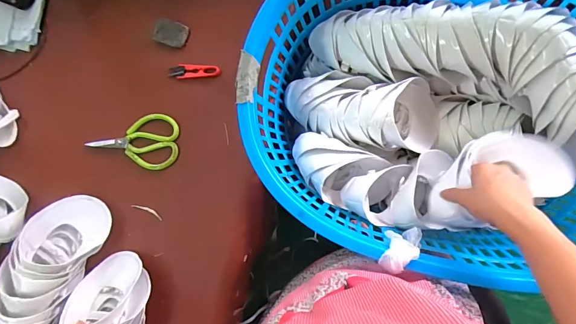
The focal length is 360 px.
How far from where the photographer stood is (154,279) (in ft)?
2.112

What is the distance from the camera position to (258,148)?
53.0 centimetres

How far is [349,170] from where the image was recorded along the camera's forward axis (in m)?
0.659

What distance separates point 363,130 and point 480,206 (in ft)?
0.698

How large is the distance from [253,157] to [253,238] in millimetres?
189

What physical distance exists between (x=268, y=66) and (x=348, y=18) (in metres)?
0.165

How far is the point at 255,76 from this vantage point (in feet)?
1.771

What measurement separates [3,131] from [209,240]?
43.0 centimetres

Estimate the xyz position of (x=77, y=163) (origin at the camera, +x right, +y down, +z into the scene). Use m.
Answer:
(-0.407, 0.002, 0.697)

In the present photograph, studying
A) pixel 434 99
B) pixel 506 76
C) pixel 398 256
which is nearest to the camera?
pixel 398 256

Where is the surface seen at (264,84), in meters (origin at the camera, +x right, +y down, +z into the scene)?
(-0.039, -0.127, 0.584)

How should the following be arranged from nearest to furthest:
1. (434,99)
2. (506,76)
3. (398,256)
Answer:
(398,256) < (506,76) < (434,99)

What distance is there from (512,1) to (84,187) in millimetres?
832

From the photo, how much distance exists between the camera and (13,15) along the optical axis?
26.98 inches

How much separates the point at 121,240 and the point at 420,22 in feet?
2.099

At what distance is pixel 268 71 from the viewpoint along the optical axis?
59.2 centimetres

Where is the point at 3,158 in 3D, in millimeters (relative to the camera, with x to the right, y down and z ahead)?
(-535, -6, 678)

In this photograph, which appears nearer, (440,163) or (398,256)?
(398,256)

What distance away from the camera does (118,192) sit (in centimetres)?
66.5

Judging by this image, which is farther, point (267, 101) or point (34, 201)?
point (34, 201)

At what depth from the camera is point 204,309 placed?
25.13 inches

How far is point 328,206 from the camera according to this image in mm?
605

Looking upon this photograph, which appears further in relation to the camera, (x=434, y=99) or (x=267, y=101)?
(x=434, y=99)
